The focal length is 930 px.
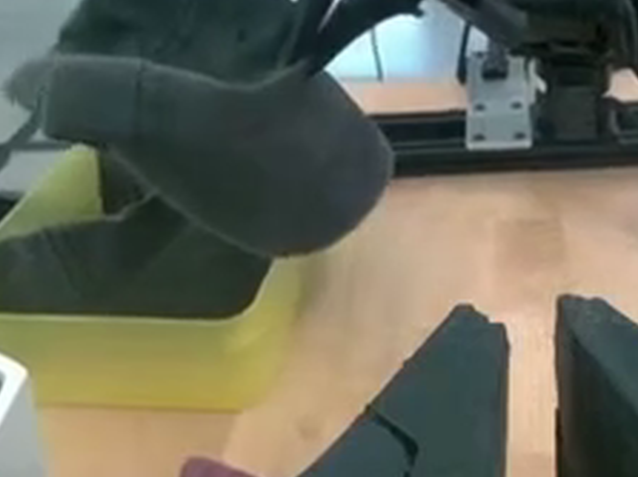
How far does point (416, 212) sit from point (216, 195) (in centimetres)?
22.6

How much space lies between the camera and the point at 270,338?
51.2 centimetres

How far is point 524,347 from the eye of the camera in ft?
1.732

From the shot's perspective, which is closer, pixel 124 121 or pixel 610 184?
pixel 124 121

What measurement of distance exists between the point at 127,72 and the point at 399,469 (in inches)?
15.81

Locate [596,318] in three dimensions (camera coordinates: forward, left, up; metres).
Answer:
(0.095, -0.029, -0.008)

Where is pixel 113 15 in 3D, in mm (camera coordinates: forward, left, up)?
(479, 104, 114)

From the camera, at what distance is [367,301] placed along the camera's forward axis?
58.7 centimetres

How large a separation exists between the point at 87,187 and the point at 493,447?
591 millimetres

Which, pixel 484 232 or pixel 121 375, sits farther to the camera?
pixel 484 232

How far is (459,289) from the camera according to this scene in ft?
1.917

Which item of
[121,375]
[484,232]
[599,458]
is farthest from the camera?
[484,232]

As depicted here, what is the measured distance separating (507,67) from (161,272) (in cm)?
38.4

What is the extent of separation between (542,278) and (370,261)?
11.5cm

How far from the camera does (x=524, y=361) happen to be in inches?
20.43

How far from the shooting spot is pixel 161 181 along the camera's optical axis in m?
0.474

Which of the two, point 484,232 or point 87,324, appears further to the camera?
point 484,232

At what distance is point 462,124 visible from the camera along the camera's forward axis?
734 mm

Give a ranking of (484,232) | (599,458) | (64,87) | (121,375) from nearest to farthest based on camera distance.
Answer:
1. (599,458)
2. (64,87)
3. (121,375)
4. (484,232)

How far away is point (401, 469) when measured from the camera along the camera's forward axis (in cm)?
6.7

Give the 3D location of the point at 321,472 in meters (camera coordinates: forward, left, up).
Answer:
(0.068, 0.000, -0.016)

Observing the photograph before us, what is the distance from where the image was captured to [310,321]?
579 mm

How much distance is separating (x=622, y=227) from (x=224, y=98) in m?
0.302
